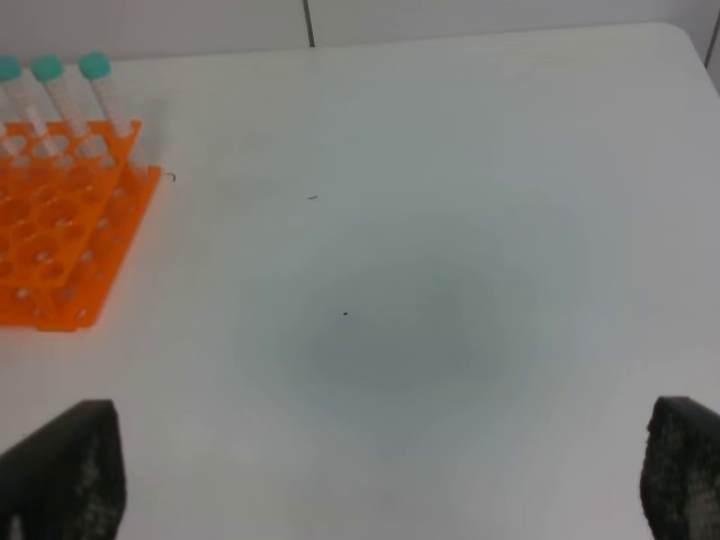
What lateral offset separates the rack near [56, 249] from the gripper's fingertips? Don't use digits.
Left by twenty-two centimetres.
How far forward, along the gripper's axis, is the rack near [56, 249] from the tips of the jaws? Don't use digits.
Thirty-six centimetres.
